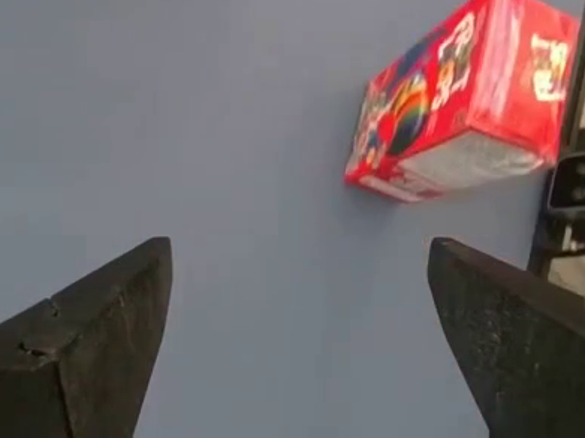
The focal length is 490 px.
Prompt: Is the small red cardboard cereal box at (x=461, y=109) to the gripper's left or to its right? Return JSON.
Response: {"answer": "right"}

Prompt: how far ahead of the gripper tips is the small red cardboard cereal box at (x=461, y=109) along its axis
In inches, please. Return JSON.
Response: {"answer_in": 3.6}

